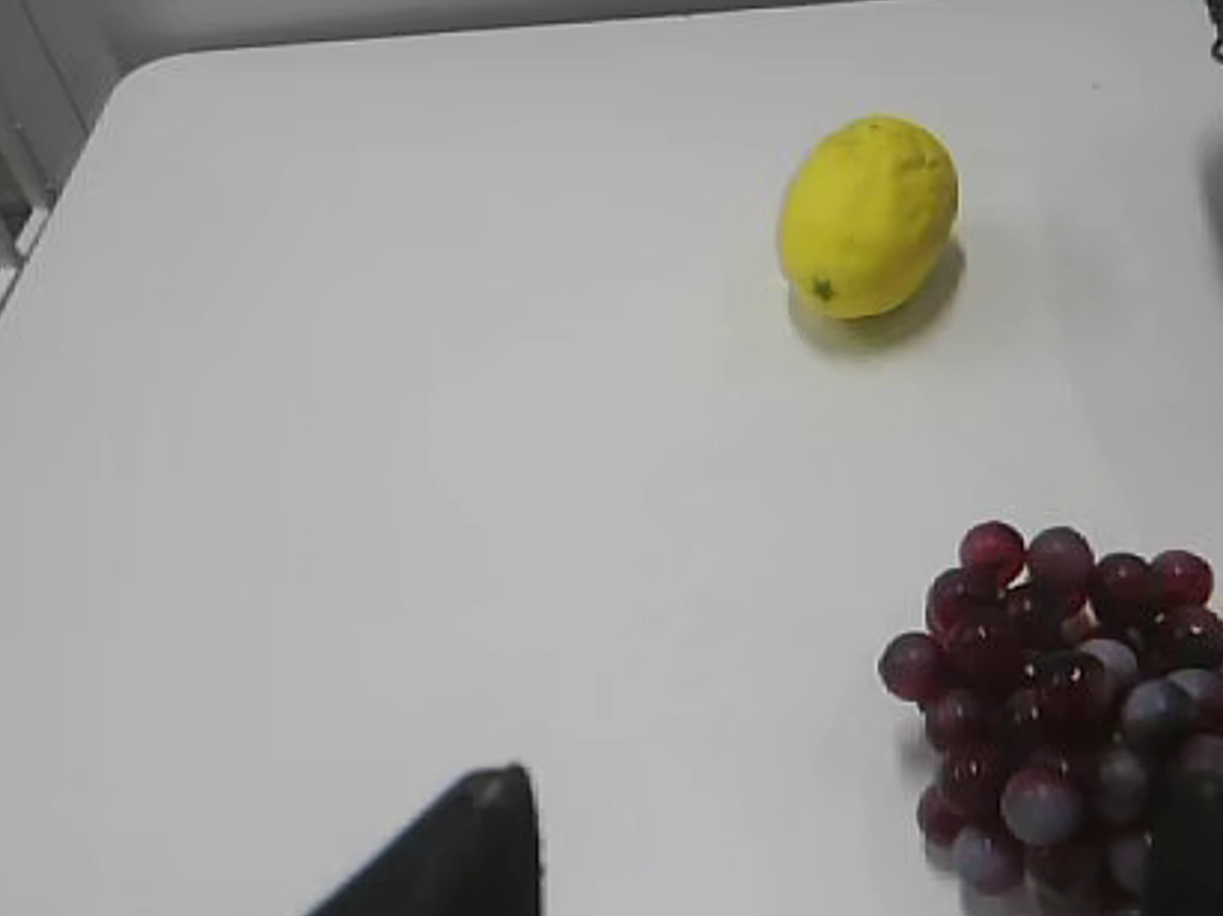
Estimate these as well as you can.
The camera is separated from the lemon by 19 inches.
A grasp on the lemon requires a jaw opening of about 2 inches.
